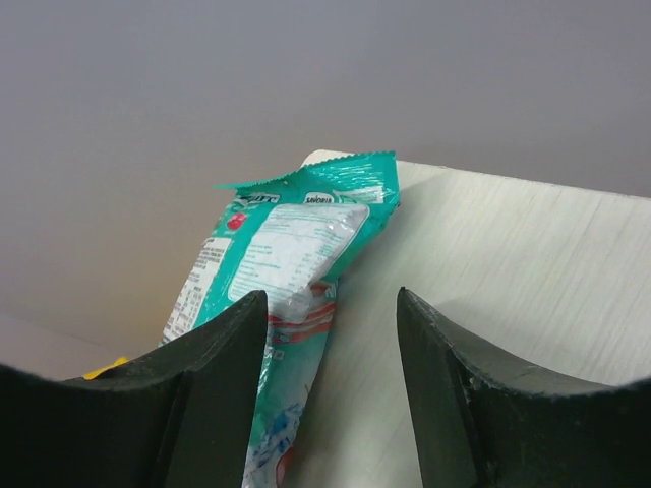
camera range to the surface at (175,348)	90 millimeters
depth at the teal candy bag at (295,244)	165 millimeters
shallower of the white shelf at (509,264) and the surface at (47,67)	the white shelf at (509,264)
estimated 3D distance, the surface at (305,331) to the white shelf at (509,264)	78 millimeters
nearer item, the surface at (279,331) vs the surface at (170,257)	the surface at (279,331)
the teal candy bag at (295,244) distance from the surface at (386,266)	41 millimeters
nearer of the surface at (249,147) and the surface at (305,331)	the surface at (305,331)
